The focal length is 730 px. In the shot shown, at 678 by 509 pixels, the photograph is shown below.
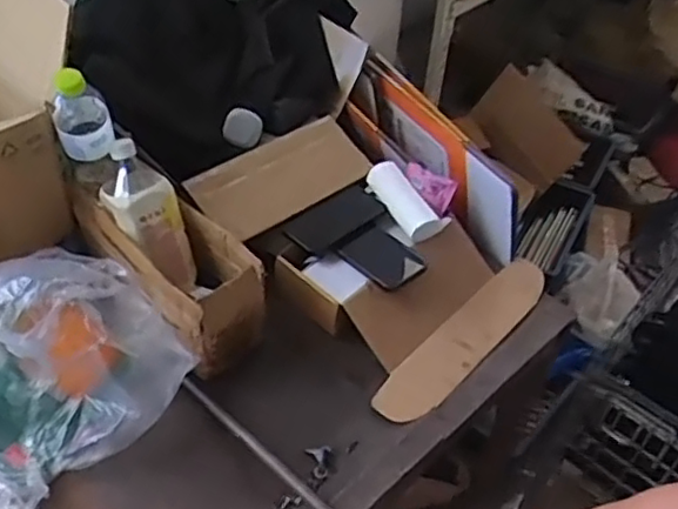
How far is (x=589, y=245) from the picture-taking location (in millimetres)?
2365

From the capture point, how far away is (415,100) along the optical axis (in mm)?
1189

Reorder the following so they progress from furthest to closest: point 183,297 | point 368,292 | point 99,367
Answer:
1. point 368,292
2. point 183,297
3. point 99,367

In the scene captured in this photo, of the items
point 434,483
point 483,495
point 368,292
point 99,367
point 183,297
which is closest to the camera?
point 99,367

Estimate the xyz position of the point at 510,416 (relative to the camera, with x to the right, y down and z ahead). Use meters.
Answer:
(0.415, 0.392, 1.739)

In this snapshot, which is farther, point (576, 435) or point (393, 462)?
point (576, 435)

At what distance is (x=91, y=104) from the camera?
908 millimetres

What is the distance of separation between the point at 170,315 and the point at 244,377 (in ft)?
0.414

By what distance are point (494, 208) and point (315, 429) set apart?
0.420 m

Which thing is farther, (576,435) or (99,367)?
(576,435)

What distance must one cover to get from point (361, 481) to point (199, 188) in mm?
461

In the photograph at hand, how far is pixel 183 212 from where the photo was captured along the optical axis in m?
0.974

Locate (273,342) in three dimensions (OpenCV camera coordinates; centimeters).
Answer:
(-8.6, 11.6, 95.4)

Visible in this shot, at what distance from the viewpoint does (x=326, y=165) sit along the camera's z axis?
113.4 cm

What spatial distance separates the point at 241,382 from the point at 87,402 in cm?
18.9

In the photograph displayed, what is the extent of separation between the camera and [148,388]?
892mm

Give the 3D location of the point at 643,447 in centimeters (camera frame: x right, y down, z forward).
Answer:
(46.6, 29.5, 109.7)

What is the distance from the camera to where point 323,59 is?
4.010 ft

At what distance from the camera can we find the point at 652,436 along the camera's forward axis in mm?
1069

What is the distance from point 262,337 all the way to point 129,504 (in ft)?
0.840

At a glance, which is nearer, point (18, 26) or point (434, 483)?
point (18, 26)

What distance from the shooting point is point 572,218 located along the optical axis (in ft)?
7.585

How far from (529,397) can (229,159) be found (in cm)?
103.4
